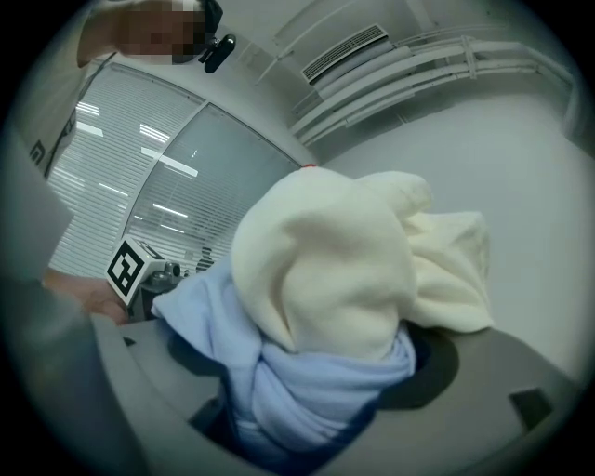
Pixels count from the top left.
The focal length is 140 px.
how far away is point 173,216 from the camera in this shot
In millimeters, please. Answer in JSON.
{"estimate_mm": 554}
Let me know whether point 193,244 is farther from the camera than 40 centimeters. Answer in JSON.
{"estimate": true}
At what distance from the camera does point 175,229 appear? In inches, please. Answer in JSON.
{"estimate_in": 21.9}
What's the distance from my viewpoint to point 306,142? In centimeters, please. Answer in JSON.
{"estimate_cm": 139.7}
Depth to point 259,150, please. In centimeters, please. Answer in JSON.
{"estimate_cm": 100.4}
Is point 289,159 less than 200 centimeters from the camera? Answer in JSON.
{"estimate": true}
